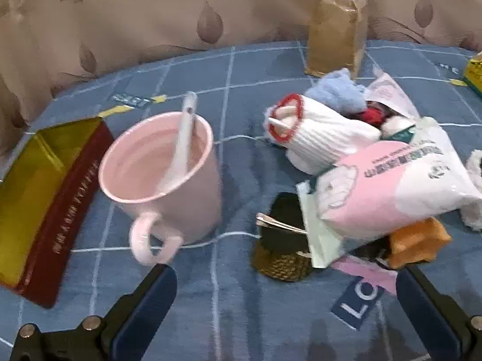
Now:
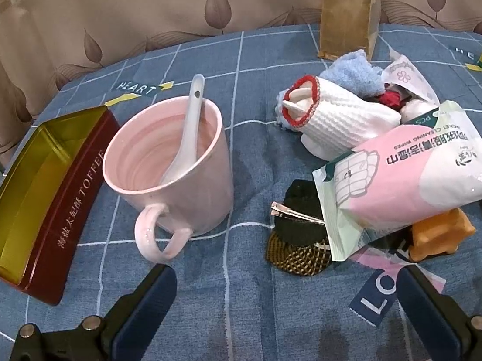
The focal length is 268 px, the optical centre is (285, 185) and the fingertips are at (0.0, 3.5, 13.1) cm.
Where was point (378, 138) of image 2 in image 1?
[358, 153]
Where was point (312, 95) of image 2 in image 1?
[296, 113]
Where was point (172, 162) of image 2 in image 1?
[165, 174]
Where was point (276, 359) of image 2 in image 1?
[262, 359]
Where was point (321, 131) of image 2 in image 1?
[304, 147]
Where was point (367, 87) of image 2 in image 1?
[350, 105]
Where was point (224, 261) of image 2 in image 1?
[212, 268]
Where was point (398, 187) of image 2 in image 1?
[375, 199]
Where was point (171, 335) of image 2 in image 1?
[162, 337]
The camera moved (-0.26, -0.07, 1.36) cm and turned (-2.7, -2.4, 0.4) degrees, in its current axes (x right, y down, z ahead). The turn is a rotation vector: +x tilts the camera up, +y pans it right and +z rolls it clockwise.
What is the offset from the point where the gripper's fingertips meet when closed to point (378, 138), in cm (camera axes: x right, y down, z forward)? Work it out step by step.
Match in image 1: (358, 153)
Lens distortion: small
Without the rotation = (358, 153) rotated by (2.7, 2.4, -0.4) degrees = (370, 139)
Shift in x = 370 - 378 = -8 px, too small to triangulate
Depth by eye ≈ 18.7 cm
Right of the camera ≈ 6.8 cm
Down from the camera ≈ -3.4 cm
Offset = (right, down, depth) - fingertips = (6.8, -3.4, 18.7) - (0.0, 3.5, 13.1) = (6.8, -6.9, 5.6) cm
Would the fingertips close on that exact spot? no
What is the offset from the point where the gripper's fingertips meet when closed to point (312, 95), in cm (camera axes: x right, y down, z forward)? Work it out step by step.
Match in image 1: (296, 113)
Lens distortion: small
Without the rotation = (296, 113) rotated by (2.7, 2.4, -0.4) degrees = (307, 99)
Shift in x = 307 - 312 = -5 px, too small to triangulate
Depth by eye ≈ 19.8 cm
Right of the camera ≈ 2.0 cm
Down from the camera ≈ -6.9 cm
Offset = (right, down, depth) - fingertips = (2.0, -6.9, 19.8) - (0.0, 3.5, 13.1) = (2.0, -10.4, 6.7) cm
Would the fingertips close on that exact spot? no
